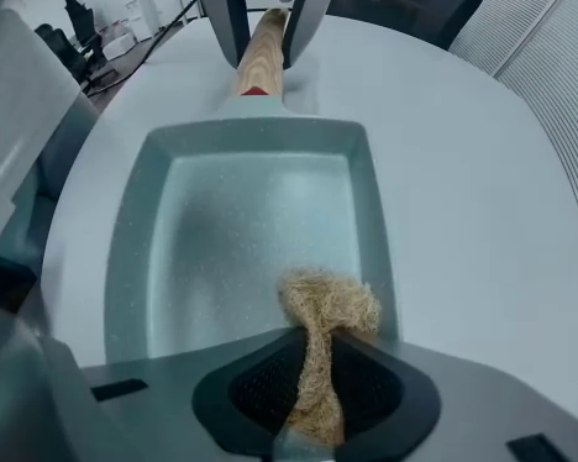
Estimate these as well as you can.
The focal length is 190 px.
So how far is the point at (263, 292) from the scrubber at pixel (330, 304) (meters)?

0.042 m

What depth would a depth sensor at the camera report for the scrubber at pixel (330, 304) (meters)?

0.105 m

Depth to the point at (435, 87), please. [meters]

0.185 m

